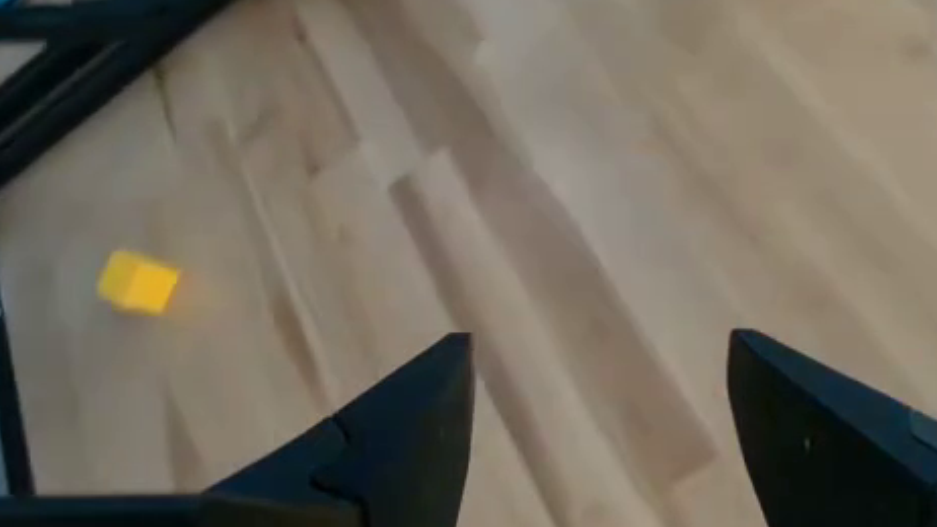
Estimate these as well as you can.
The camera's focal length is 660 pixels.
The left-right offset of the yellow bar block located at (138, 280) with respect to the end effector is 10.7 inches left.
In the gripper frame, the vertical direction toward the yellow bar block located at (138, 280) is down.
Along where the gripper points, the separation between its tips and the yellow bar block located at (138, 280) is 11.3 inches.
